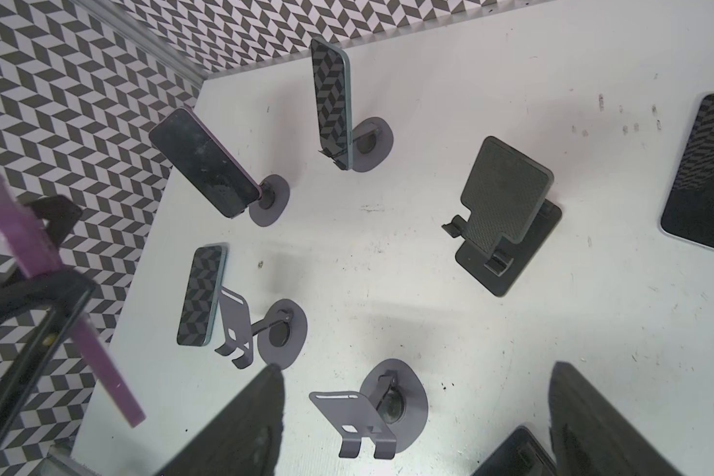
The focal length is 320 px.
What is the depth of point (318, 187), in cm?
50.8
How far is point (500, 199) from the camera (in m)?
0.285
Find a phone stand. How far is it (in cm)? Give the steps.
Location: (280, 329)
Edges: (223, 326), (303, 342)
Apparent size = √((303 − 223)² + (342 − 326)²) = 82 px
True size ≈ 10.4 cm
Distance from the camera = focal length × true size ÷ apparent size = 320 × 10.4 ÷ 82 = 40.6 cm
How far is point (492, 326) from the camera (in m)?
0.350
